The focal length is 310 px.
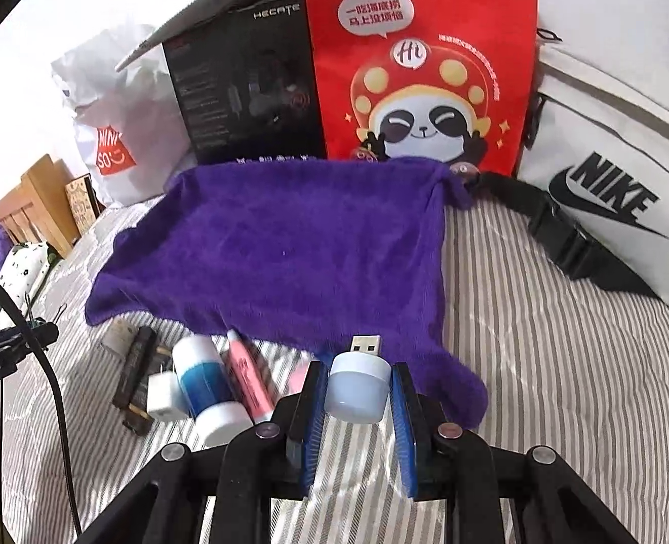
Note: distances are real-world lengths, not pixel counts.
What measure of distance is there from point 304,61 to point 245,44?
0.08 meters

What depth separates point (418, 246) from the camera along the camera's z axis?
260mm

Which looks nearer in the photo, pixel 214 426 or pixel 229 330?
pixel 214 426

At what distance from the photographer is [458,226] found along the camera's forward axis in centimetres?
29.2

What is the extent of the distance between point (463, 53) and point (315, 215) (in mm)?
231

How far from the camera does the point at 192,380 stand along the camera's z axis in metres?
0.18

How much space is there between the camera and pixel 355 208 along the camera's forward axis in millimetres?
318

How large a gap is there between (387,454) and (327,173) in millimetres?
283

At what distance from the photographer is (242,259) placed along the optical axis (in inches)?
11.46

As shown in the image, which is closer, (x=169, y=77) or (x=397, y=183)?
(x=397, y=183)

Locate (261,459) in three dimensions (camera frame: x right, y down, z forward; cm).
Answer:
(-1.9, 4.6, 6.6)

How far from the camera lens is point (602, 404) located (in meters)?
0.14

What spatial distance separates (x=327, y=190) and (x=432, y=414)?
29.2 centimetres

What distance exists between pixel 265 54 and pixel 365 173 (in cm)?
19.1

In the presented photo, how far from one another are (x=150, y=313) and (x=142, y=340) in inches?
1.55

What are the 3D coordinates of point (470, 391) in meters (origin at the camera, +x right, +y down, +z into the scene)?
(0.079, 0.069, 0.159)

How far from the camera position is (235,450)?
2.63 inches

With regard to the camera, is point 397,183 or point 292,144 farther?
point 292,144

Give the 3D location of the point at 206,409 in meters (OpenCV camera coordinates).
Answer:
(-0.078, 0.080, 0.162)

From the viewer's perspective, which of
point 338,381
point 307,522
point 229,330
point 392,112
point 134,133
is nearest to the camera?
point 338,381

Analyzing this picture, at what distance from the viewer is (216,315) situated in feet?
0.71

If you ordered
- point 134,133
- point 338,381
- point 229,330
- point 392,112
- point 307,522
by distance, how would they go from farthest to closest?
point 134,133 → point 392,112 → point 229,330 → point 307,522 → point 338,381

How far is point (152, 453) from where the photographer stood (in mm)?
174
